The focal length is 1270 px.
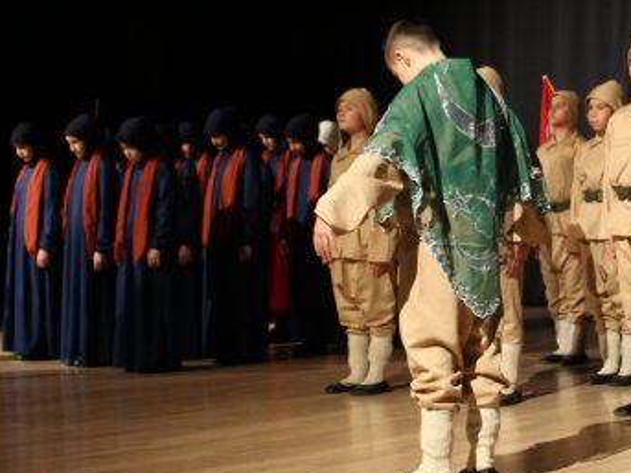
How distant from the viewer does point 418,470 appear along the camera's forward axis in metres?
3.58

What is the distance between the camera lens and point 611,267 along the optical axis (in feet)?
18.0

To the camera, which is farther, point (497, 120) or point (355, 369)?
point (355, 369)

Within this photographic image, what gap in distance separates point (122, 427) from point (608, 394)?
202 centimetres

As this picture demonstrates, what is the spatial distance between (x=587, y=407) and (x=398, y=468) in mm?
1404

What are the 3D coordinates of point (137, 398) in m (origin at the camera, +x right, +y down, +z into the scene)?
(-0.80, 0.73, 5.96)

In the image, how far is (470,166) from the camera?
11.1 ft

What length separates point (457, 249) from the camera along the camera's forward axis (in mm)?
3370

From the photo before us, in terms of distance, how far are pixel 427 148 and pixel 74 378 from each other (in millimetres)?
3975

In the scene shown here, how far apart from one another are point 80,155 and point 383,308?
285 cm

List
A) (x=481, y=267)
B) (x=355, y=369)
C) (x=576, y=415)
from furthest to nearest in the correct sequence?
(x=355, y=369)
(x=576, y=415)
(x=481, y=267)

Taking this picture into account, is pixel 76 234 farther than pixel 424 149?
Yes

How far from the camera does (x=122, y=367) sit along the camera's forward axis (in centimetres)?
721

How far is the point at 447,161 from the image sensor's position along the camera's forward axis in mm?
3402

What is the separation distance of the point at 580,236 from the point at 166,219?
2265 mm

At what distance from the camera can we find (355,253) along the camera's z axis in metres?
5.89

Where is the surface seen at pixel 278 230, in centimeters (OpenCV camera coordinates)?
(-22, -4, 804)

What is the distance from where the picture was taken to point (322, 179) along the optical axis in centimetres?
789

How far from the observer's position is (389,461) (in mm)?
4069

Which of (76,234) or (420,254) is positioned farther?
(76,234)

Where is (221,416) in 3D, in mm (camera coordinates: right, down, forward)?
(-371, 728, 5286)

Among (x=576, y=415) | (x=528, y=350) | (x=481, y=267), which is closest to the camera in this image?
(x=481, y=267)

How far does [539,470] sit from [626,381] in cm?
202
